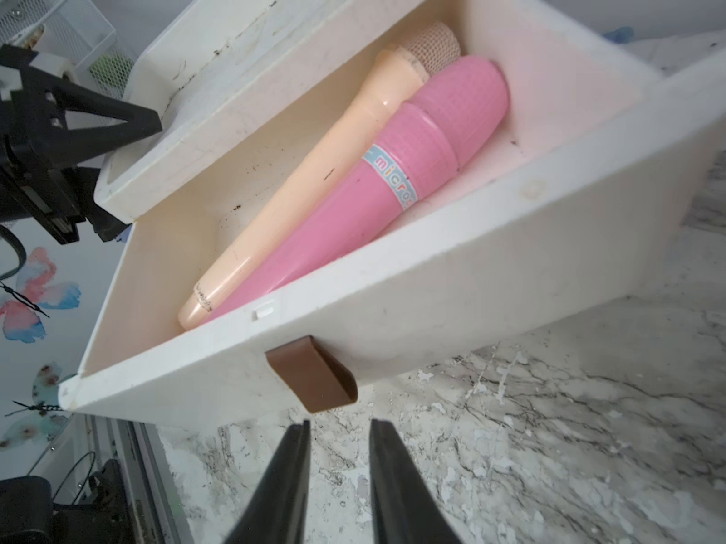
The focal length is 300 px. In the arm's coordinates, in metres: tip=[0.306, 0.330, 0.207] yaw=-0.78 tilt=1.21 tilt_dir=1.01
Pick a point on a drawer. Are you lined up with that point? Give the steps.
Drawer: at (542, 235)
Going straight down, the gripper lands at: (463, 499)
Error right in the image ≈ 0.072 m
Error up in the image ≈ 0.036 m
Image right, in the arm's axes = (cos(yaw), sin(yaw)) = (cos(-0.78), sin(-0.78)) = (0.711, -0.703)
Image up, in the arm's axes = (-sin(yaw), cos(yaw)) = (0.703, 0.711)
Move = error right × image right + error up × image up = 0.072 × (0.711, -0.703) + 0.036 × (0.703, 0.711) = (0.076, -0.025) m
New position = tip + move = (0.306, 0.330) + (0.076, -0.025) = (0.382, 0.305) m
Distance to move = √(0.076² + (-0.025)²) = 0.080 m
Lined up (within 0.02 m)? 0.080 ≥ 0.02, so no
